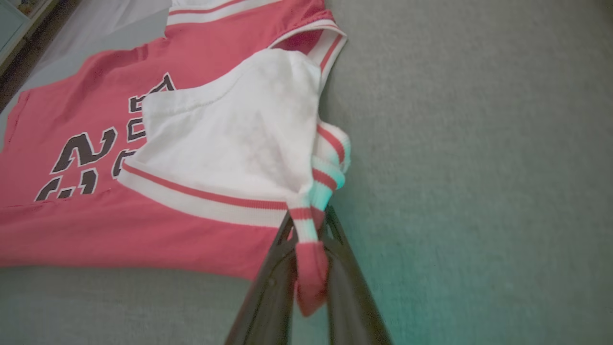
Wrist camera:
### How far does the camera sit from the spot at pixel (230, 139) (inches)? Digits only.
5.3

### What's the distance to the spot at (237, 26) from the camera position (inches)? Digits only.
7.7

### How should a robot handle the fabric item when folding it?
It should pinch the edge of the cloth firmly, lift it gently and lay it over smoothly so that it doesn't bunch up.

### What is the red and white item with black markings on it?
It is a piece of clothing that looks like a sports jersey.

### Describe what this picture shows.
A dark gripper is pinching the edge of a partly folded red and white jersey lying on a grey surface.

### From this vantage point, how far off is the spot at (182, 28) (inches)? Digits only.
8.6

